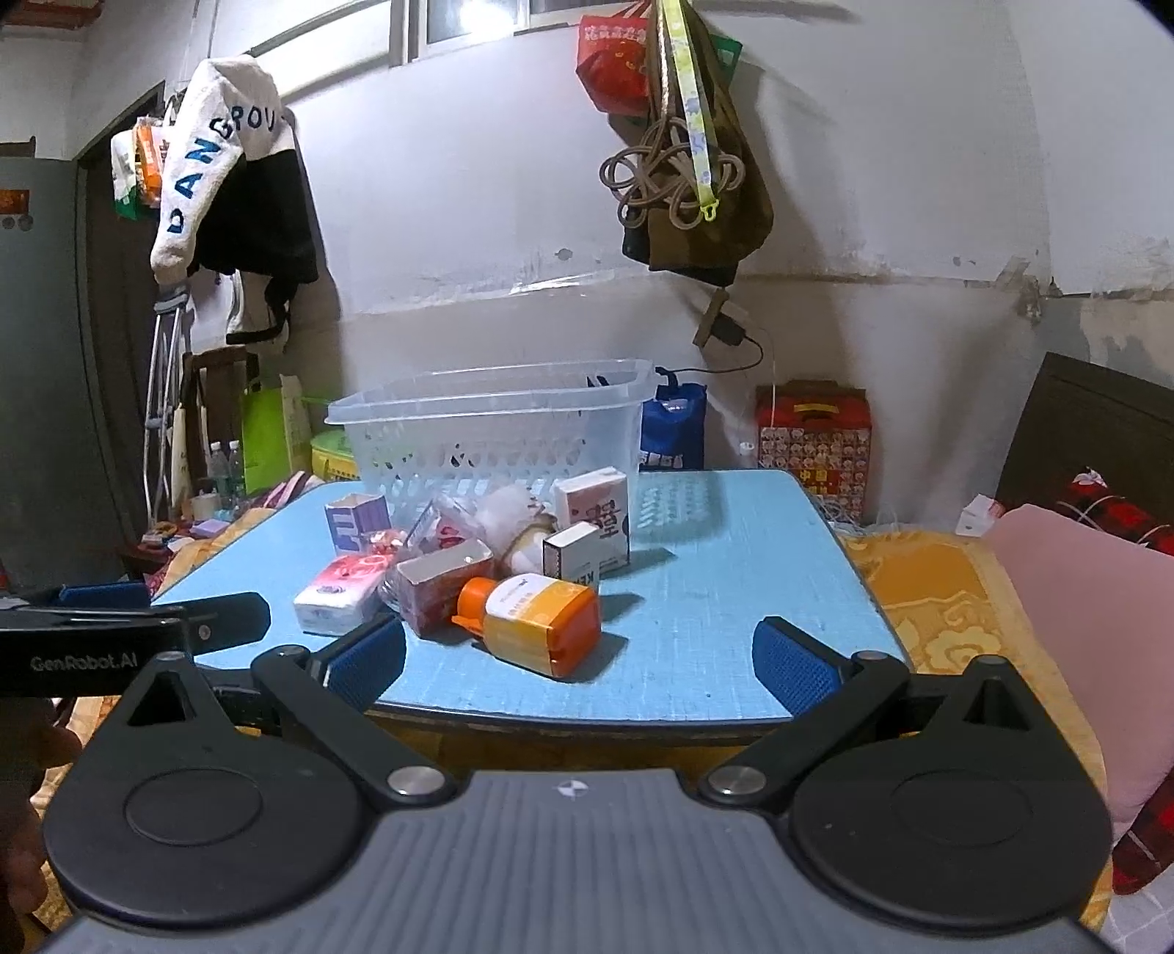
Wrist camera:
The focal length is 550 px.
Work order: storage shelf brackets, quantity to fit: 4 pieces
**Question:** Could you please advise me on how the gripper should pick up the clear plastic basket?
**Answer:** Grip it gently by its rim and lift it slowly so that the thin plastic does not bend or slip.

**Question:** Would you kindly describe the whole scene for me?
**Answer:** A two-jawed gripper faces a tabletop holding small boxes, an orange bottle and a clear plastic basket. Behind it is a worn, pale wall with bags and a jacket hanging up. A pink cushion or pillow rests on the right side.

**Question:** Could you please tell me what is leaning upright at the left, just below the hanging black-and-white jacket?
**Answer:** A metal crutch

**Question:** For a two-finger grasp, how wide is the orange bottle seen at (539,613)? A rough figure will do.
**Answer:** 0.05m

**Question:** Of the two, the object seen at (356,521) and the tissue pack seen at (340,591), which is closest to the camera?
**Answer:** the tissue pack

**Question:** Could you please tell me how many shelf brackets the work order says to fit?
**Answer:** 4 pieces

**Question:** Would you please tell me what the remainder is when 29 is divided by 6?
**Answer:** The remainder is 5 when 29 is divided by 6.

